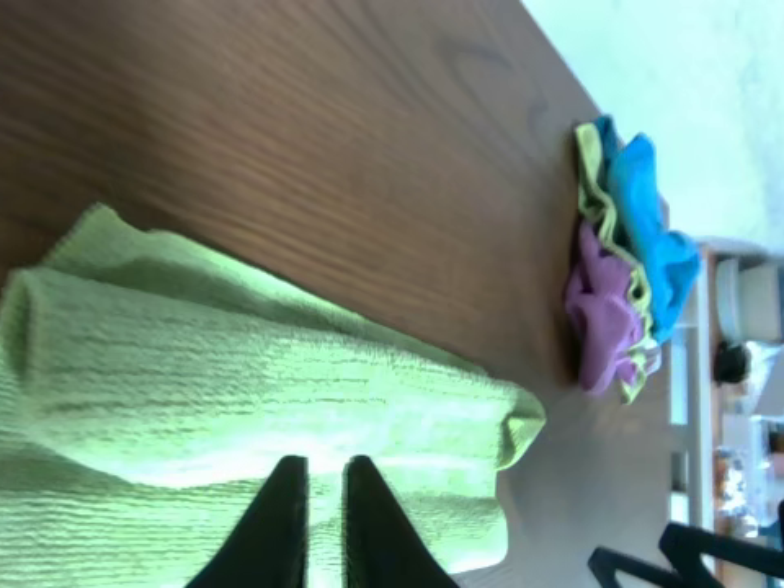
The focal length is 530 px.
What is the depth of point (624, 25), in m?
0.488
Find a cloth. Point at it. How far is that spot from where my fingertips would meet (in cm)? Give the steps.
Where the fingertips would meet: at (315, 482), depth ~ 9.5 cm
Cloth: at (605, 319), depth ~ 46.2 cm
Forward = object depth - fingertip depth = 46.2 - 9.5 = 36.7 cm
Right of the fingertips ~ 24.9 cm
Down from the fingertips ~ -1.2 cm
Total distance = sqrt(forward**2 + right**2 + down**2) = sqrt(36.7**2 + 24.9**2 + (-1.2)**2) = 44.4 cm
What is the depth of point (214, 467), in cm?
17.4
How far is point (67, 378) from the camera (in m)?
0.140
